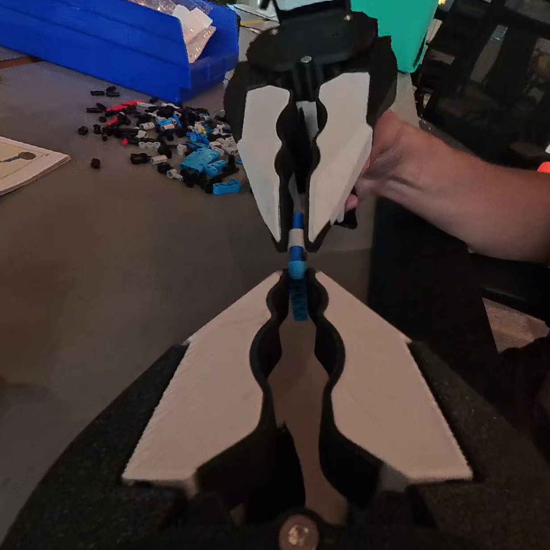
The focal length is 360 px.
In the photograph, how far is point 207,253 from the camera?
302 millimetres

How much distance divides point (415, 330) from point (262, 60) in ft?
0.636

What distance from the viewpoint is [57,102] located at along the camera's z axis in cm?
46.7

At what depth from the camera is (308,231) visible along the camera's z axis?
0.147 m

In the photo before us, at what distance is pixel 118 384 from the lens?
0.198m

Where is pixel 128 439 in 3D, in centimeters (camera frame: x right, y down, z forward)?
(-2.8, 3.2, 7.0)

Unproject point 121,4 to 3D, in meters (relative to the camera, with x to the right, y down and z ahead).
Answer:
(-0.179, -0.321, 0.481)

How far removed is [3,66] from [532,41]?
1431 mm

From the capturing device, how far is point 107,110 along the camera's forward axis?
474mm

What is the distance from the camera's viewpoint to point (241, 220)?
0.350m

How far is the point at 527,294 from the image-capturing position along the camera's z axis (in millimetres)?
350

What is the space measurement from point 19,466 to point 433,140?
0.352 metres

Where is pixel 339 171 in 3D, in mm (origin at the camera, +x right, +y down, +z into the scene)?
(29, -43, 157)

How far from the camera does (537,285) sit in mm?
364

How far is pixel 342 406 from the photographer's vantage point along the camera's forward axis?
0.241ft
